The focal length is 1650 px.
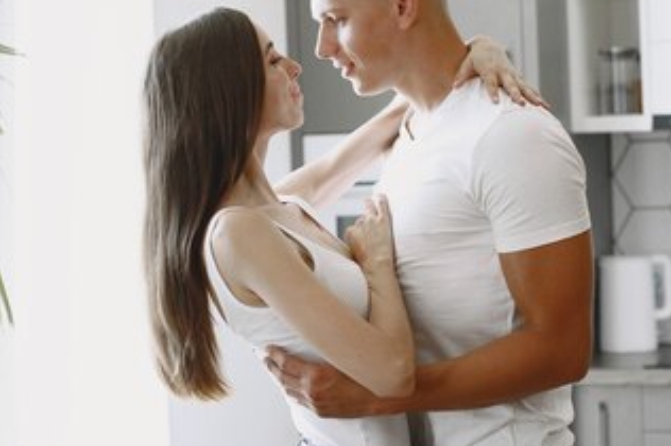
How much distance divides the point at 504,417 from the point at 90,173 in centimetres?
165

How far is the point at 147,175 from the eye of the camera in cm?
225

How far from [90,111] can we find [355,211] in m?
0.73

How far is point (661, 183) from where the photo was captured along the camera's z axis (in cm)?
433

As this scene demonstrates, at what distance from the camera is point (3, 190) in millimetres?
3665

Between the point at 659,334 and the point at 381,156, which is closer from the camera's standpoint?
the point at 381,156

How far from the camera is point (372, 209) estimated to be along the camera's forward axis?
7.69ft

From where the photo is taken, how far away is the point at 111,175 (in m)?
3.64

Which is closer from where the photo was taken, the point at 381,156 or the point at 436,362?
the point at 436,362

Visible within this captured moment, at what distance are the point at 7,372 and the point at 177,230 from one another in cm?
161

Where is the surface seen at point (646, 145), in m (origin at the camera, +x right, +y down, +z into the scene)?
(0.83, -0.21, 4.34)

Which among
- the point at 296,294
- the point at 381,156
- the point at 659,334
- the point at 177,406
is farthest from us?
the point at 659,334

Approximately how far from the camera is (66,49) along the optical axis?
3682mm

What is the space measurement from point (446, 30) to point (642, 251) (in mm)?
2093

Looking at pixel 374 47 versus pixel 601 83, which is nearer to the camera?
pixel 374 47

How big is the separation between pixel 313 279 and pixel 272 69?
1.07 ft

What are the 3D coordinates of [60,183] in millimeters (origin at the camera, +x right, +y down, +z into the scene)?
(-612, -88, 3686)

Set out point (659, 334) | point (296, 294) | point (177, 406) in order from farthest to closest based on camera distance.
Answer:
point (659, 334) → point (177, 406) → point (296, 294)

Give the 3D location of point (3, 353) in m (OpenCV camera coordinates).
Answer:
(-0.74, 0.29, 3.70)

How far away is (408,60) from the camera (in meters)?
2.38

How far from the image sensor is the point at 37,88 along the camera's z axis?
3695 millimetres

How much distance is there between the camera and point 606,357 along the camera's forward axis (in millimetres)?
4003

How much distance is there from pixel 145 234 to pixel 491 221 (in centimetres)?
47
